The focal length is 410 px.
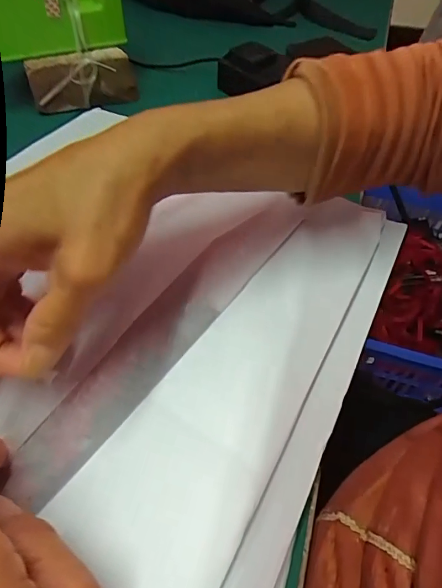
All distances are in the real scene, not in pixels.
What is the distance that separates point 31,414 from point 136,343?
0.209 ft

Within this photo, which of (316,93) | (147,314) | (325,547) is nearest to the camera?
(316,93)

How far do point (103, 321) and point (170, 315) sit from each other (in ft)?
0.127

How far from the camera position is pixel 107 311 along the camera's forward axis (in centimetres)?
23.6

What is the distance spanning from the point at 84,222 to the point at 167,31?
63.6cm

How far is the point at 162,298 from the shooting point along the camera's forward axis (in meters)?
0.246

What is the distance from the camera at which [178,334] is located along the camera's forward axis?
24.6 cm

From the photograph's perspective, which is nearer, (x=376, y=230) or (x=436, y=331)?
(x=376, y=230)

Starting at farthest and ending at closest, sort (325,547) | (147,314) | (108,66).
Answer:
(108,66) > (325,547) > (147,314)

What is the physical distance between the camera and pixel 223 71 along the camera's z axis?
0.480 m

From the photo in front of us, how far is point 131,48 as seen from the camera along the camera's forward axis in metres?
0.685

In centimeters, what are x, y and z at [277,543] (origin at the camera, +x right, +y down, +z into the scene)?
(2.6, 11.6, 19.3)

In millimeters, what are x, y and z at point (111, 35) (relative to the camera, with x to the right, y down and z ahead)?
(-114, -272, 434)

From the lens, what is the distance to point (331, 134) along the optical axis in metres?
0.220

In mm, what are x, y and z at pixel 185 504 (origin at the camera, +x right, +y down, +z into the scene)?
(-17, 101, 198)

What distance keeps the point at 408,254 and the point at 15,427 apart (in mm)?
890

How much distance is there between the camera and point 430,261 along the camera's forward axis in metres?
0.867

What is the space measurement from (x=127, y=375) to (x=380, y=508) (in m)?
0.181

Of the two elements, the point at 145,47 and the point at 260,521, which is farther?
the point at 145,47

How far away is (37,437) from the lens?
0.684ft

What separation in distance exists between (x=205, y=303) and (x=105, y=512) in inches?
4.89

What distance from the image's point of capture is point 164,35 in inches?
26.21

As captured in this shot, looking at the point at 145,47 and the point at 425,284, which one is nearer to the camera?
the point at 145,47
